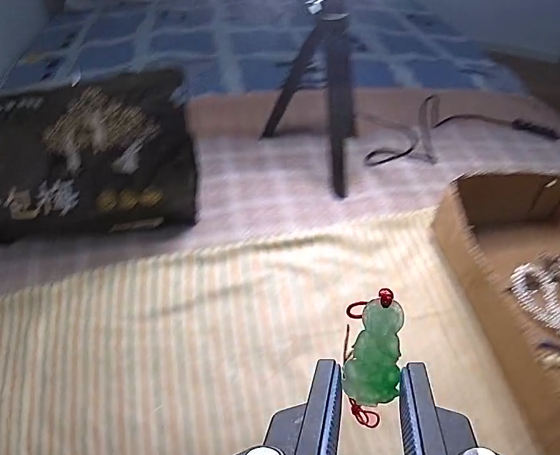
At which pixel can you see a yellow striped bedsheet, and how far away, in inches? column 81, row 384, 10.9 in
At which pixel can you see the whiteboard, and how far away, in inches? No whiteboard visible
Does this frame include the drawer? No
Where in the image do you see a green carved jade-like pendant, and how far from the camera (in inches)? column 377, row 356, 4.6 in
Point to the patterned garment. Not in view
